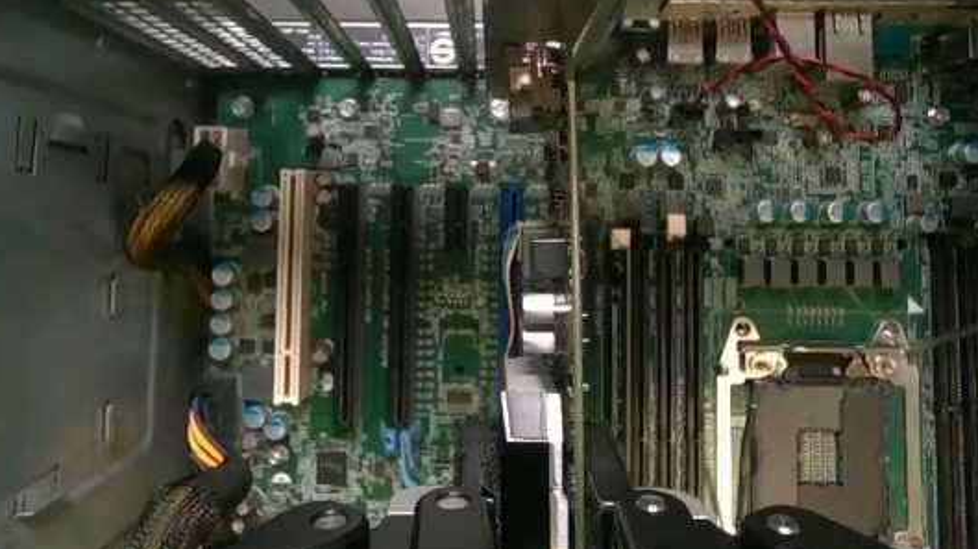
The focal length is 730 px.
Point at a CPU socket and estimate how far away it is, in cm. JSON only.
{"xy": [812, 429], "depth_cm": 27.0}
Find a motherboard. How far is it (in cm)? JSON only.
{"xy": [442, 134], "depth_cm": 28.4}
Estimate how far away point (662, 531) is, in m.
0.098
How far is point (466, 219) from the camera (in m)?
0.276
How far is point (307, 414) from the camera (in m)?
0.275
